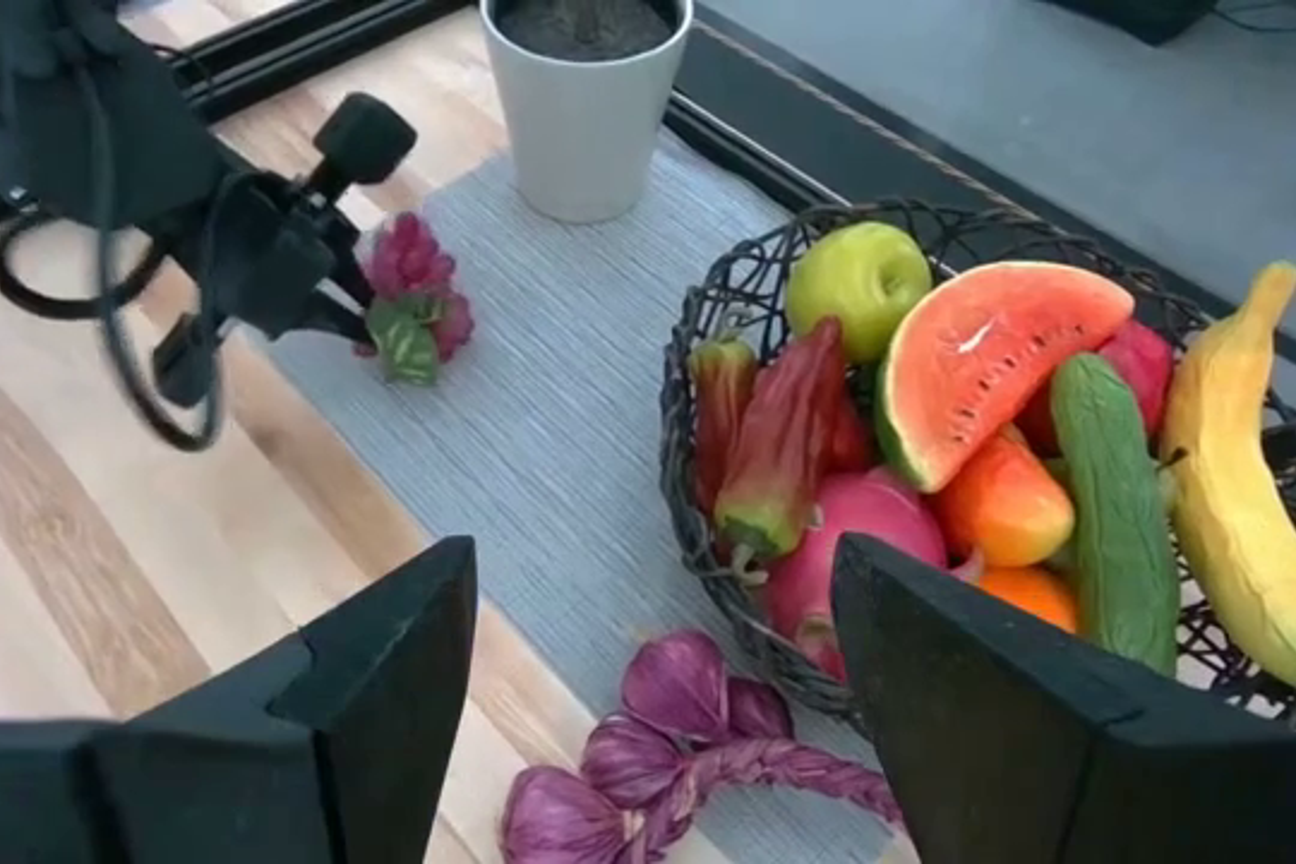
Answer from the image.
The breadth of the watermelon slice at (1021, 313) is about 6.7 cm.
The estimated depth of the green cucumber at (1129, 567) from the camera is 31.9 cm.
